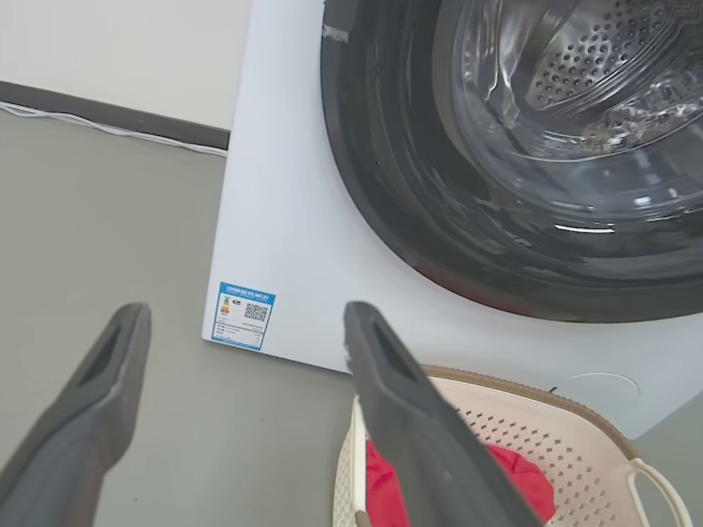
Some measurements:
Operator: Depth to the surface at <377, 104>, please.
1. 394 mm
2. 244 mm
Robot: 1
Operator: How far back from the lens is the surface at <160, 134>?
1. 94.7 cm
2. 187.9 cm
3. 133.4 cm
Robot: 1
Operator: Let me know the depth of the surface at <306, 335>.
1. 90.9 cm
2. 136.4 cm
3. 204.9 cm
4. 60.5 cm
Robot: 4
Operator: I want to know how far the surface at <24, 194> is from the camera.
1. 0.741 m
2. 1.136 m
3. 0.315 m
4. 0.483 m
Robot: 1
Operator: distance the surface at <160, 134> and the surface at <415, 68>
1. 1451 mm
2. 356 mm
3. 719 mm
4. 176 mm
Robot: 3
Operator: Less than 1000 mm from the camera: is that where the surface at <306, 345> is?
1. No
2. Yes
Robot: 2
